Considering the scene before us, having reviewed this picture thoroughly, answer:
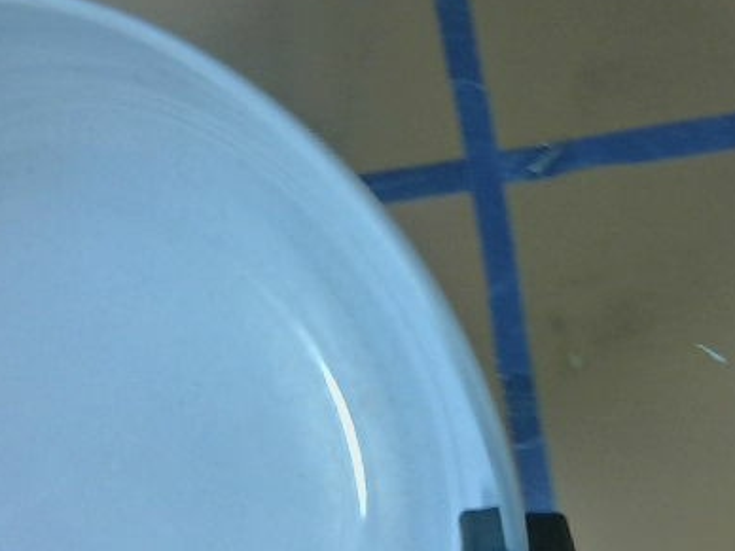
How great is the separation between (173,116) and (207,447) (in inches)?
2.20

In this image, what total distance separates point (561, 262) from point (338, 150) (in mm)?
75

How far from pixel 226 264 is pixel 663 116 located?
0.15 m

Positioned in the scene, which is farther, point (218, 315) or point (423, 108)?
point (423, 108)

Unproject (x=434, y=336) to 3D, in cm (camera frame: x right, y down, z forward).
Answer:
(1.0, 0.9, 13.2)

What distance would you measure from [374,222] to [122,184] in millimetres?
43

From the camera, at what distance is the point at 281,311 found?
146 mm

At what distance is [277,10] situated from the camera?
264 millimetres

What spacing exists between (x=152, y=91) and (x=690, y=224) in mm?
162

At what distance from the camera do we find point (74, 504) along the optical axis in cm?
16.4

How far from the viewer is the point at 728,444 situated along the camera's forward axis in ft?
0.82

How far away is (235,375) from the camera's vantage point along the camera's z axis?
0.15 meters

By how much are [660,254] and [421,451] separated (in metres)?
0.14

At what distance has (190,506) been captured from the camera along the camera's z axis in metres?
0.16

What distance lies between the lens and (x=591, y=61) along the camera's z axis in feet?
0.80

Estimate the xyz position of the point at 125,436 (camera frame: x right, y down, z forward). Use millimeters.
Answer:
(-41, 28, 158)

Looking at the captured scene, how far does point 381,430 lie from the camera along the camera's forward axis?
141 millimetres

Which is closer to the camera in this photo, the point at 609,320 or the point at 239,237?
the point at 239,237

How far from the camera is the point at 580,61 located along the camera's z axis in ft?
0.80

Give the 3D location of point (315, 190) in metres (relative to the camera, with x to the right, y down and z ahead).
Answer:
(-0.008, -0.013, 0.137)

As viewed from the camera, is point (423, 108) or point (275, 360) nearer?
point (275, 360)
